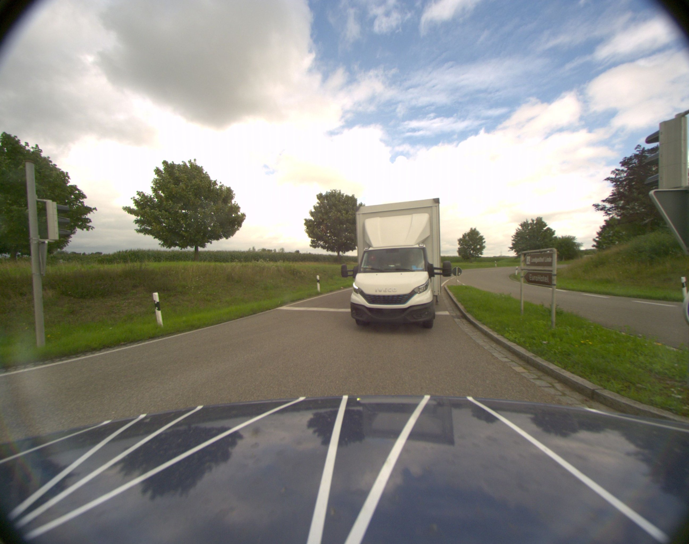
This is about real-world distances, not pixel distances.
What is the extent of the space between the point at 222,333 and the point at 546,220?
74.1m

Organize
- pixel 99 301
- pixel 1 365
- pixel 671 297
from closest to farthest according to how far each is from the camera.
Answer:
pixel 1 365, pixel 99 301, pixel 671 297

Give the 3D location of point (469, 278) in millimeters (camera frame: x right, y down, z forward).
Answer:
(12365, 409, 24268)

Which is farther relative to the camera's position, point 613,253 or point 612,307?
point 613,253

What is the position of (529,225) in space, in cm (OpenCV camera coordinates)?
(4455, -1193, 5886)

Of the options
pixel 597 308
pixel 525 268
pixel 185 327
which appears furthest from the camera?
pixel 597 308

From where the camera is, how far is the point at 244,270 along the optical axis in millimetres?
14921

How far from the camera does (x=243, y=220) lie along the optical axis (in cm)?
2321

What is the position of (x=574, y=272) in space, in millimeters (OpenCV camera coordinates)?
(21163, -181, 22355)

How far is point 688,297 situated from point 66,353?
2410cm

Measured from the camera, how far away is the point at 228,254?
33743 millimetres

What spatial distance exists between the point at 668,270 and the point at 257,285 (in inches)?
996

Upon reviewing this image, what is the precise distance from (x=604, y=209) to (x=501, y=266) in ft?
83.9

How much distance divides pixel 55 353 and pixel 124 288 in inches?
201

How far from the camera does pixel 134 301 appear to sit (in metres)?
8.93

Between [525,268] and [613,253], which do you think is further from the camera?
[613,253]

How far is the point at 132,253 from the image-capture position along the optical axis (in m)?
27.5

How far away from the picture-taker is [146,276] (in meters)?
9.91

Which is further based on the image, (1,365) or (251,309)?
(251,309)

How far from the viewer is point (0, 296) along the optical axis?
6981mm

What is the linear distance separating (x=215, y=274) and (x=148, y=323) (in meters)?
5.23

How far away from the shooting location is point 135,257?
88.5 ft

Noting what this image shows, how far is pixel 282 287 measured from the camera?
1554cm
